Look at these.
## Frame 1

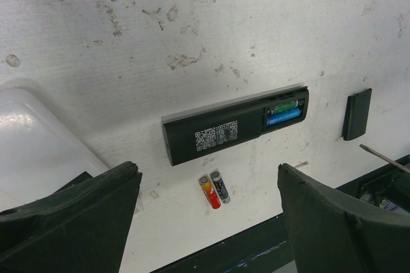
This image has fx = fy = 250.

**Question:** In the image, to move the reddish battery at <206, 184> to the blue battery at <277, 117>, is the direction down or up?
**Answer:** up

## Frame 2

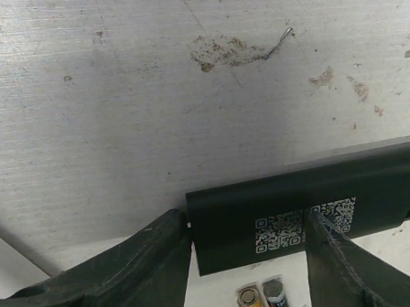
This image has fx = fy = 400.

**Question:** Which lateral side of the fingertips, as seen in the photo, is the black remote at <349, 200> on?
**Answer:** right

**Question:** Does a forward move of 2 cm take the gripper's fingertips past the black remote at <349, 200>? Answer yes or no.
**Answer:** Yes.

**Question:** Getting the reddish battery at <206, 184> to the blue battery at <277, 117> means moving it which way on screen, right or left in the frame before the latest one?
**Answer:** right

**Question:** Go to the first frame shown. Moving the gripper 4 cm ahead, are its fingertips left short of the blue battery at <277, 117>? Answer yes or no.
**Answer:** Yes.

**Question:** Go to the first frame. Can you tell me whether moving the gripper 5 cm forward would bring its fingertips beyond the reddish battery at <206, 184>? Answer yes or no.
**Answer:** Yes.

